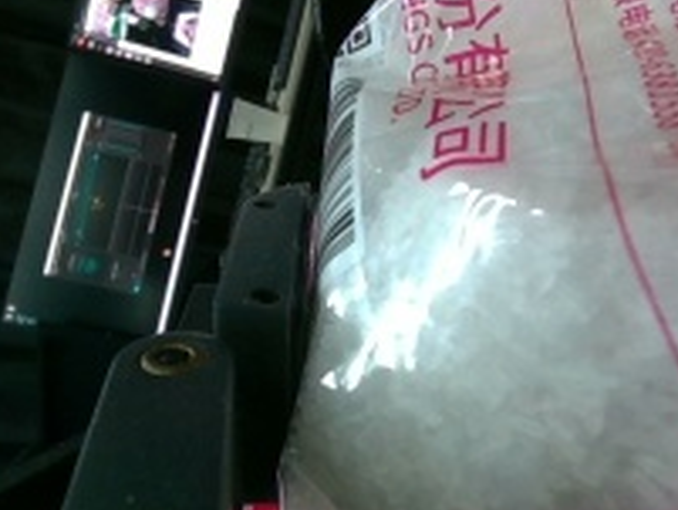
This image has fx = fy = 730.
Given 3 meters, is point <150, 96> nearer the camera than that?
yep
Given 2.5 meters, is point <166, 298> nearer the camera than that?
yep
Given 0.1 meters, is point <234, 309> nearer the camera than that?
yep
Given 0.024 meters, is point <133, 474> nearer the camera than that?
nope
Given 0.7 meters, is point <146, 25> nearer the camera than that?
nope
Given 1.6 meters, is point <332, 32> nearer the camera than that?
yep
